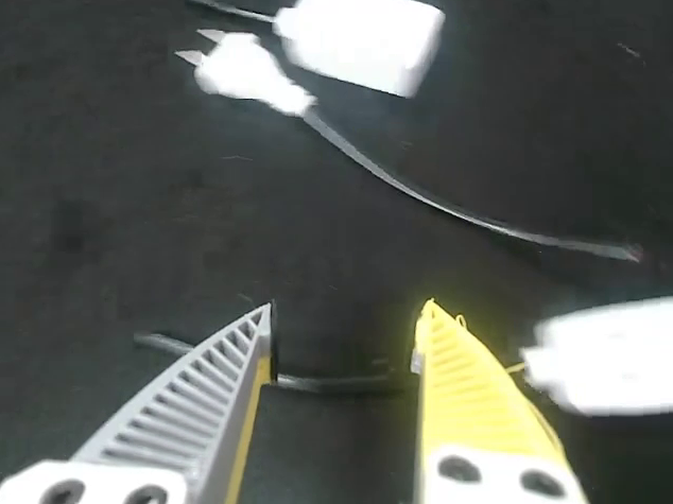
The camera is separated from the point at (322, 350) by 16.7 centimetres.
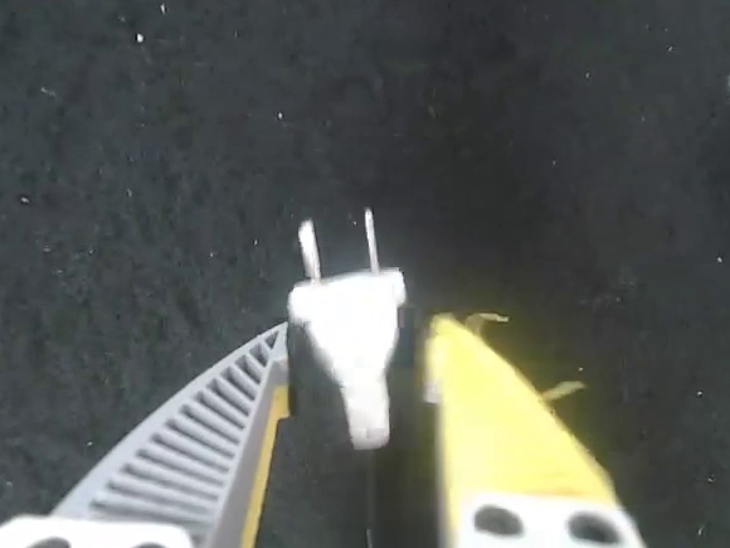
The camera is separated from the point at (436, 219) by 18.0 centimetres.
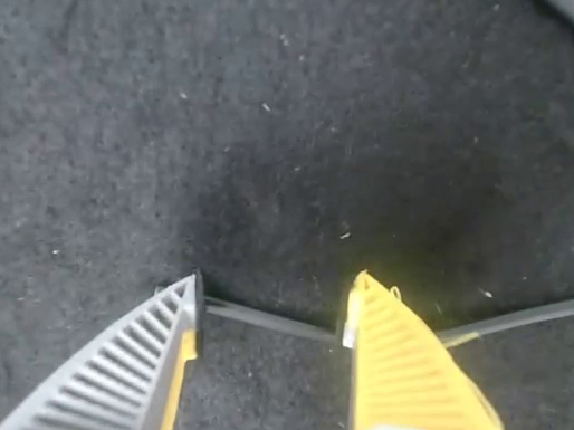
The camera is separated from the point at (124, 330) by 10.0 centimetres.
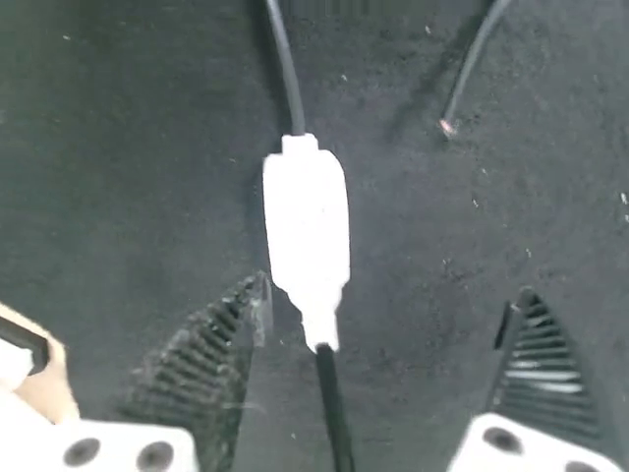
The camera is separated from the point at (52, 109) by 15.8 centimetres.
